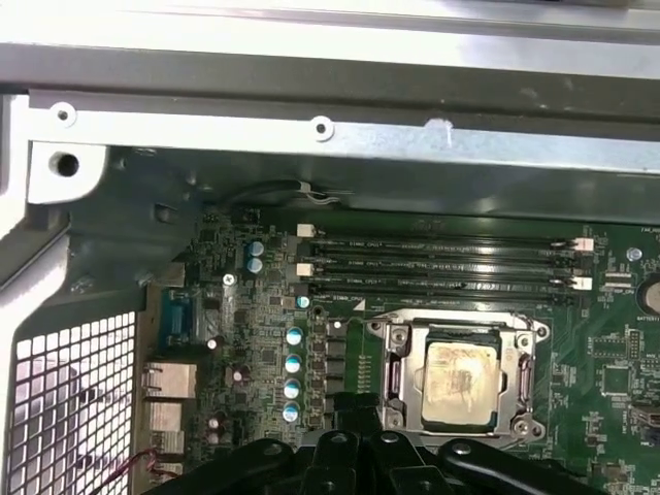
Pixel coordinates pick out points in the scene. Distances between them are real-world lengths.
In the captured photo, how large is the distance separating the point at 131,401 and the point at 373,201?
0.490 ft

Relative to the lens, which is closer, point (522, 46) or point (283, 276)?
point (283, 276)

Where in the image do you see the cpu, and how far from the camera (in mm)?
(460, 384), 219 mm

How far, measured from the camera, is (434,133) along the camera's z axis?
0.08 meters

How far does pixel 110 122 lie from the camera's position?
0.258 ft

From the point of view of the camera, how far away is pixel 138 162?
0.12 metres

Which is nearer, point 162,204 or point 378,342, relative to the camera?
point 162,204

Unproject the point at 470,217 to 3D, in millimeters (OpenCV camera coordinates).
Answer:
(79, -19, 226)

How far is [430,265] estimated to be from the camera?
227 millimetres

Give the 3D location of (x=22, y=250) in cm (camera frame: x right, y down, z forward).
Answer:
(-6.6, 0.0, 8.8)

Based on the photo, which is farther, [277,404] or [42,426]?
[277,404]

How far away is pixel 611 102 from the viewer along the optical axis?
79 millimetres

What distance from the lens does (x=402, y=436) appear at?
115 mm

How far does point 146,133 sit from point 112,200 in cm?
3.9

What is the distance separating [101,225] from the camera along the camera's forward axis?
108 millimetres

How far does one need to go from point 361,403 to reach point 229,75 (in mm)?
116

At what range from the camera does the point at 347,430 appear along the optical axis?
0.12m

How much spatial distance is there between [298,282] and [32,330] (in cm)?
12.8
